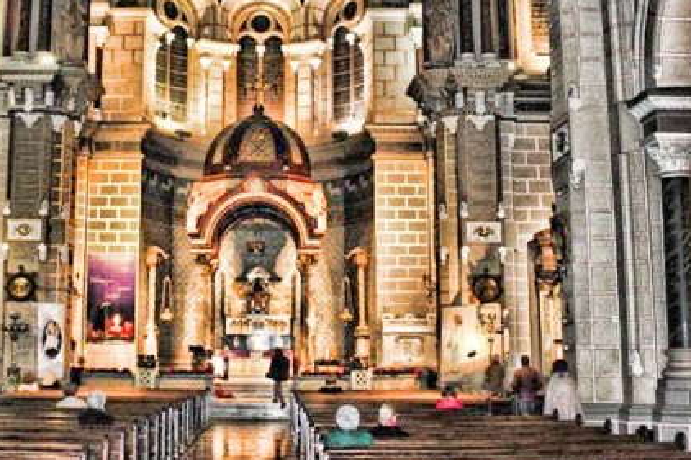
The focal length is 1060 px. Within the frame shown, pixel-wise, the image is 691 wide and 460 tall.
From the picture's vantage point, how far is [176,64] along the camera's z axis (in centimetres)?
3188

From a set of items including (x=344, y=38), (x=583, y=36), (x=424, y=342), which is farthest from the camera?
(x=344, y=38)

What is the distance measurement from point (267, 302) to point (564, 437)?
72.1ft

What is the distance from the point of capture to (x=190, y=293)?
1216 inches

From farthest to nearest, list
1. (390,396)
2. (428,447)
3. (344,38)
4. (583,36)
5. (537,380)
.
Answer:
(344,38) > (390,396) > (537,380) > (583,36) > (428,447)

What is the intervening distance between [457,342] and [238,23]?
1578cm

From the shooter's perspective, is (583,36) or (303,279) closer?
(583,36)

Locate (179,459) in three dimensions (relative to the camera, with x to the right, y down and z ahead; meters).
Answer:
(-2.31, 3.17, 14.80)

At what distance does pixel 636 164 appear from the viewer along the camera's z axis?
1277 centimetres

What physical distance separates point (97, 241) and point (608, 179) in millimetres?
17052

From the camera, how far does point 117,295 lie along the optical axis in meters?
26.4

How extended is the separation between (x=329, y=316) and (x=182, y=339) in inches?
169

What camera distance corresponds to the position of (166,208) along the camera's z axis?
3044 centimetres

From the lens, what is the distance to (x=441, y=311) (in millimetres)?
22395

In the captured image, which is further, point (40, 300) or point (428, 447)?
point (40, 300)

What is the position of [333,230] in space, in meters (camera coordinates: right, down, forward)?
(-0.37, 0.00, 31.04)

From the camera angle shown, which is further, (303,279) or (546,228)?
(303,279)

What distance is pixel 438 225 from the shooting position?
2304cm

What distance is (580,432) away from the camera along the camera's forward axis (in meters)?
10.4

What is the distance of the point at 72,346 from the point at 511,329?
9.89m

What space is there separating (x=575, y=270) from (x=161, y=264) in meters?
18.6

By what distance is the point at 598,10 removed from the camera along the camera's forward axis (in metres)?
13.4

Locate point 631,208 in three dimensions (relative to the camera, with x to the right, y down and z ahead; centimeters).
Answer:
(335, -26, 1274)
